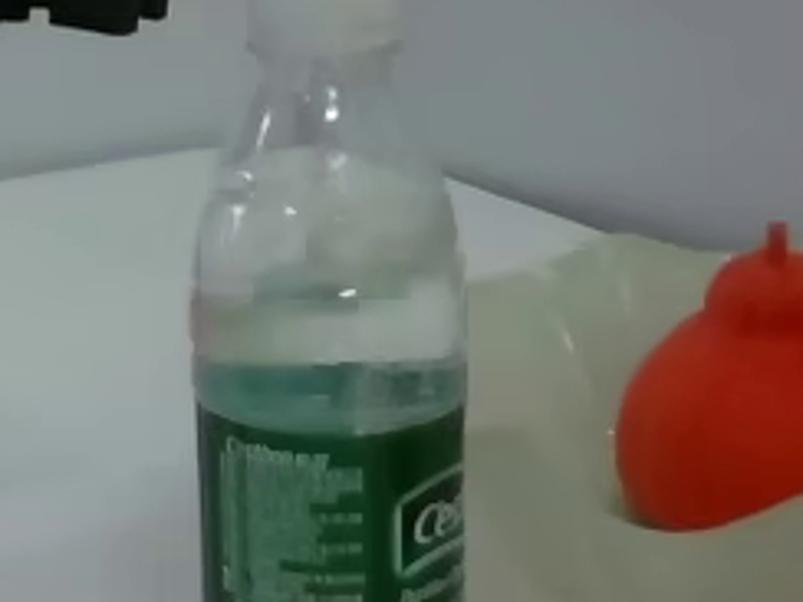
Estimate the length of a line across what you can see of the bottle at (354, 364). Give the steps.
Actual size ≈ 5.7 cm
Edge pixels: (194, 371), (463, 360)
Size in pixels = √((463 - 194)² + (371 - 360)²) = 269 px
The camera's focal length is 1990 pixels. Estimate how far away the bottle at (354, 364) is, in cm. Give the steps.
Depth = focal length · actual size / size in pixels = 1990 · 5.7 / 269 = 42.2 cm
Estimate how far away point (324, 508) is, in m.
0.415
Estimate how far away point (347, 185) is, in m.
0.419
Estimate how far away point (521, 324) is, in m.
0.597
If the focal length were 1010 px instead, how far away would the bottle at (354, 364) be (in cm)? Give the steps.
Depth = focal length · actual size / size in pixels = 1010 · 5.7 / 269 = 21.4 cm
